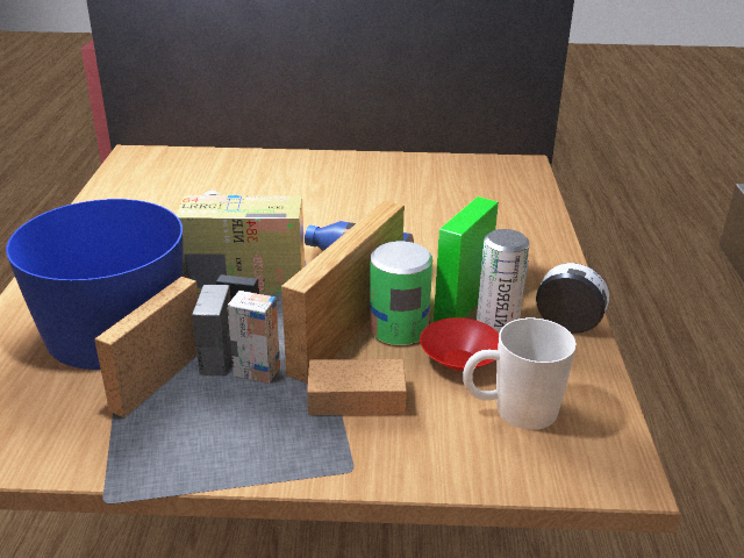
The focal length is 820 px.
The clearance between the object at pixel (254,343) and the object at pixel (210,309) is 9 millimetres.
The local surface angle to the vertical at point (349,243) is 89 degrees.
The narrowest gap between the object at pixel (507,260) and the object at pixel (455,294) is 20 millimetres.
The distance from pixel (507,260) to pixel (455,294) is 89 millimetres.
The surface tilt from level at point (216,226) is 90 degrees.
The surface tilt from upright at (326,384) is 90 degrees.
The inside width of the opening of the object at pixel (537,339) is 76 millimetres.
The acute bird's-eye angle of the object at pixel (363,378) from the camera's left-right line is 1 degree.
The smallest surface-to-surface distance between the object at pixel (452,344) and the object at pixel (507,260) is 6 millimetres.
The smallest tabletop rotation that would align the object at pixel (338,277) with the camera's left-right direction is 62 degrees.
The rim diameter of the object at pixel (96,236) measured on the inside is 192 millimetres.
